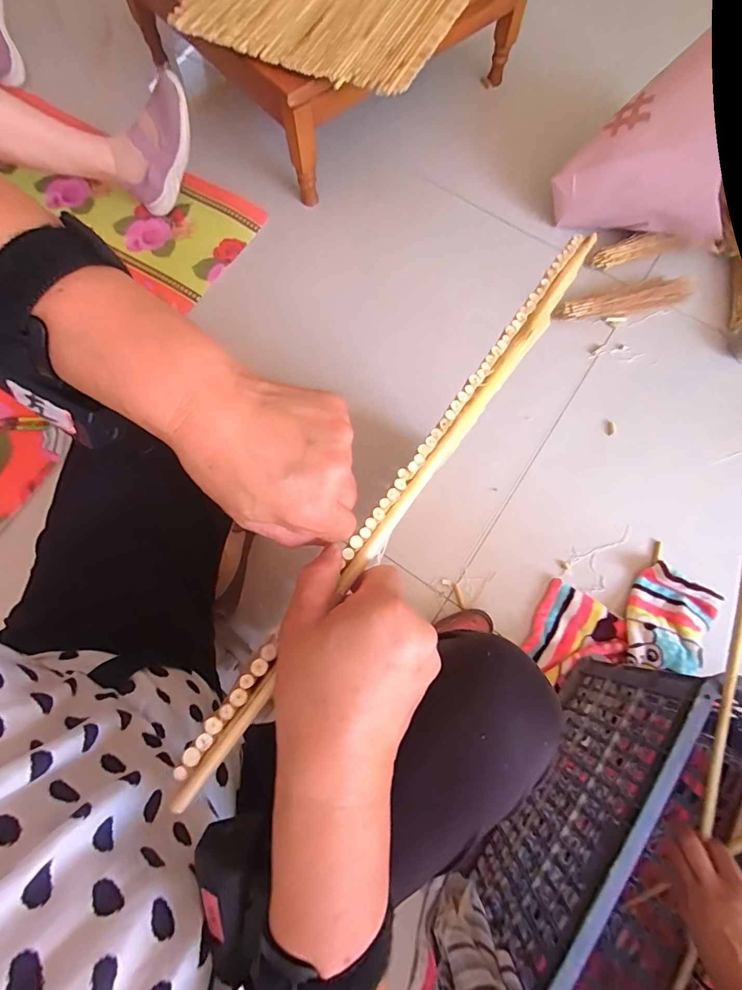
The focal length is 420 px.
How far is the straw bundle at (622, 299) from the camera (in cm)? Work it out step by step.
Edge pixels: (553, 315), (692, 287)
Real size ≈ 29.8 cm
Size in the image = √((692 - 553)² + (315 - 287)²) = 142 px
Distance from the camera = focal length × real size / size in the image = 420 × 29.8 / 142 = 88.1 cm
